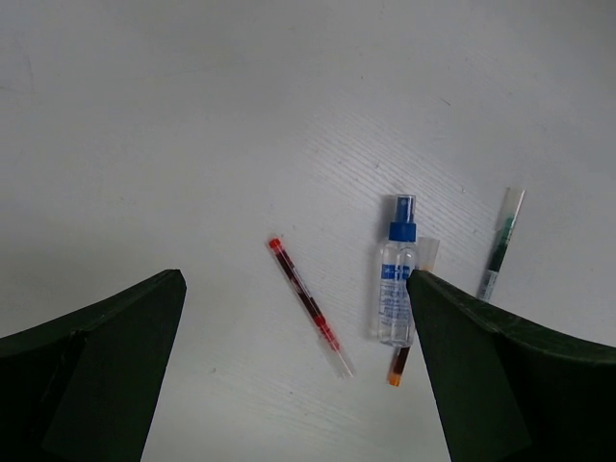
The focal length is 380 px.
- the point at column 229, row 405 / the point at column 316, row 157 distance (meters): 0.225
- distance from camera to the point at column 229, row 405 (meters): 0.322
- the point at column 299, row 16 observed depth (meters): 0.306
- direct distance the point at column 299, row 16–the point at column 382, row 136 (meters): 0.119
